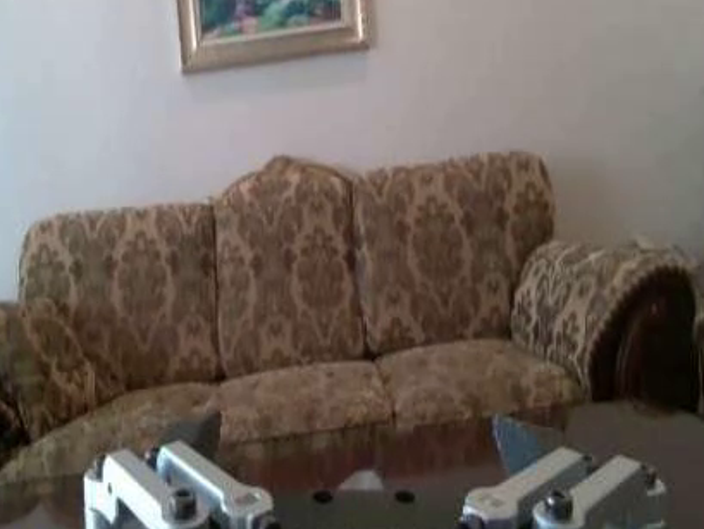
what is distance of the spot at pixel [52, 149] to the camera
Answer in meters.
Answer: 2.26
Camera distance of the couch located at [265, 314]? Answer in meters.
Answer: 2.01
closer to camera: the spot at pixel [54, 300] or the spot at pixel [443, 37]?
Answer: spot at pixel [54, 300]
